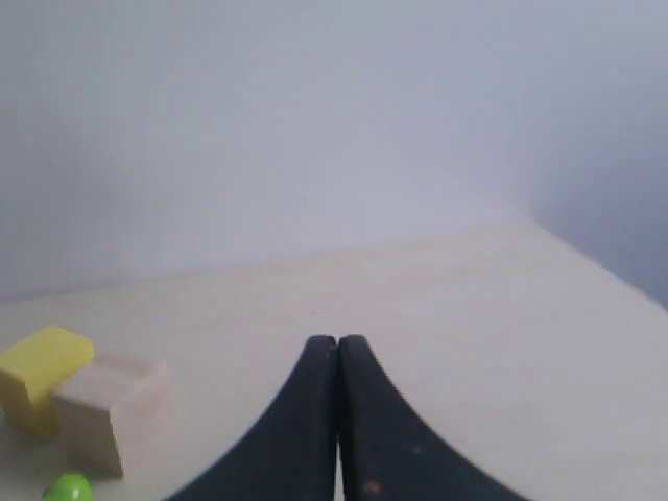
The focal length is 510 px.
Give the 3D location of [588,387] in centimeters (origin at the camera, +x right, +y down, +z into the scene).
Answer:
(21.3, 13.2, 43.4)

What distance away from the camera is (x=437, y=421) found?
1.352 feet

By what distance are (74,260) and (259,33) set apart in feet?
1.247

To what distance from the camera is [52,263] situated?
0.683 meters

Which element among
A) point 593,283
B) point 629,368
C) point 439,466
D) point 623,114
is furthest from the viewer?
point 623,114

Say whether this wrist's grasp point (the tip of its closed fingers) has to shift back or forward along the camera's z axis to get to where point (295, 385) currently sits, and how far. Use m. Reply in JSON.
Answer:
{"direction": "back", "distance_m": 0.028}

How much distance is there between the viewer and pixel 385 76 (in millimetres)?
651

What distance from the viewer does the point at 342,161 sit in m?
0.686

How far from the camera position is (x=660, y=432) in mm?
382

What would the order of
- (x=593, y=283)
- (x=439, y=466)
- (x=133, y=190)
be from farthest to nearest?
(x=133, y=190) → (x=593, y=283) → (x=439, y=466)

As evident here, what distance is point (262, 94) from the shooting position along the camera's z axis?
0.637m

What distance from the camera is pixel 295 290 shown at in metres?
0.640

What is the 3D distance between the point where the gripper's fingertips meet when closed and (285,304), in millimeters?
495

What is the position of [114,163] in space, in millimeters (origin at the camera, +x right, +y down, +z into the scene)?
(-272, -82, 645)

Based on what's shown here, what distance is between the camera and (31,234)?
0.665m

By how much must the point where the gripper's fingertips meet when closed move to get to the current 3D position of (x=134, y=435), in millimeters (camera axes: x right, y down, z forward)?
(-151, 122, 271)

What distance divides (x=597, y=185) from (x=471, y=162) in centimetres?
20.5

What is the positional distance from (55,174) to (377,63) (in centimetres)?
42.1

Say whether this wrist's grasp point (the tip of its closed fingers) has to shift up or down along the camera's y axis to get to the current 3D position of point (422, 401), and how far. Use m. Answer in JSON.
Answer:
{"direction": "down", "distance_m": 0.111}

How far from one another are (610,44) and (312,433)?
2.490ft

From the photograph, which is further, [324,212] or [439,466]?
[324,212]

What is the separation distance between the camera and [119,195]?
662mm

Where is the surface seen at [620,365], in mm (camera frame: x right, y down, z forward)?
(252, 120, 456)

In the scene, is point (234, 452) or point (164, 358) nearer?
point (234, 452)

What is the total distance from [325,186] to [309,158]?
0.045 m

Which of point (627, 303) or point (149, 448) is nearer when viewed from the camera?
point (149, 448)

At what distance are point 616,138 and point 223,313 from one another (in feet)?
1.948
